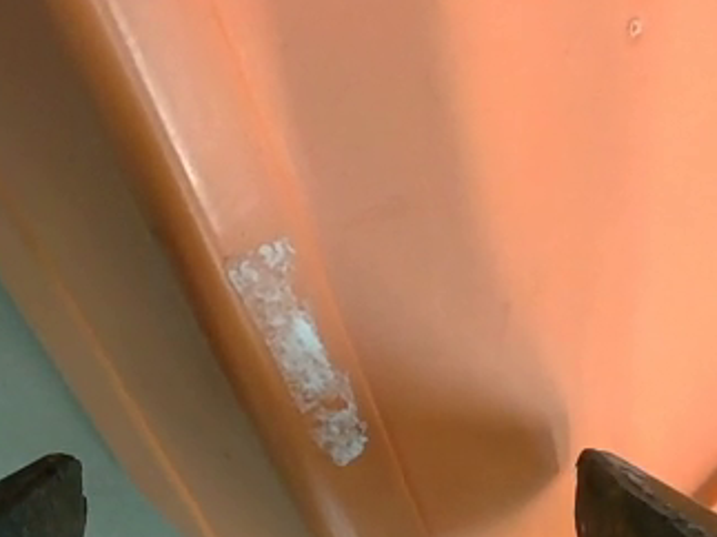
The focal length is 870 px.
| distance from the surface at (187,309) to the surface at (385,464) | 4 cm. |
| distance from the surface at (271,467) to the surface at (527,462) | 5 cm. |
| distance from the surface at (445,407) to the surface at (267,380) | 3 cm. |
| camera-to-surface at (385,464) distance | 11 cm. |
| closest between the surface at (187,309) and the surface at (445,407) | The surface at (187,309). |
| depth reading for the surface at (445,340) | 12 cm. |
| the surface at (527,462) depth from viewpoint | 14 cm. |
